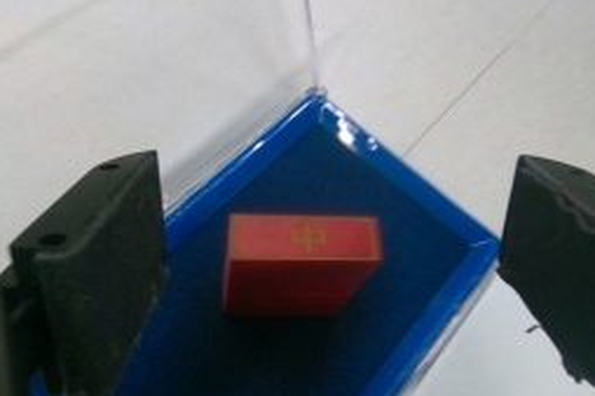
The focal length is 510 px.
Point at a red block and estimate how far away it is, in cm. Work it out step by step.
Pixel: (301, 263)
Edges: (226, 264), (376, 267)
Size in the image = sqrt((376 - 226)^2 + (267 - 264)^2) = 150 px
Physical size: about 3.3 cm
Depth = focal length * physical size / size in the image = 510 * 3.3 / 150 = 11.2 cm
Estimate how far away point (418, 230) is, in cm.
16.4
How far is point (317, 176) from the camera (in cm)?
16.5
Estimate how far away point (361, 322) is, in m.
0.147
